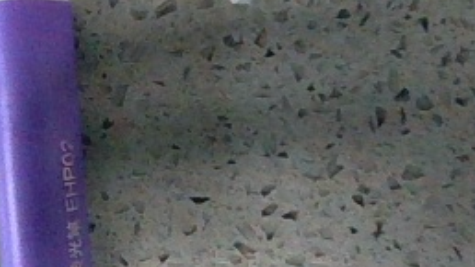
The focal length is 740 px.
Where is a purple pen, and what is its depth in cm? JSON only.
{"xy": [28, 39], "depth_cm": 11.7}
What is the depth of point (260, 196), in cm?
12.4
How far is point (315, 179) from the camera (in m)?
0.123
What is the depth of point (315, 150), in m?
0.124
